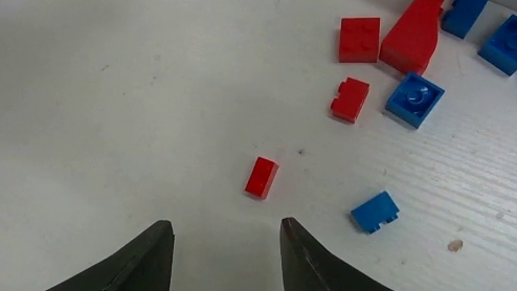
(1) If you covered the left half of this photo with your hand, would most of the blue brick @ 375,213 still be visible?
Solution: Yes.
(2) If x increases rightward in the image, is the image x of the blue brick @ 375,213 minus the image x of the small red brick @ 261,177 positive or negative?
Solution: Positive.
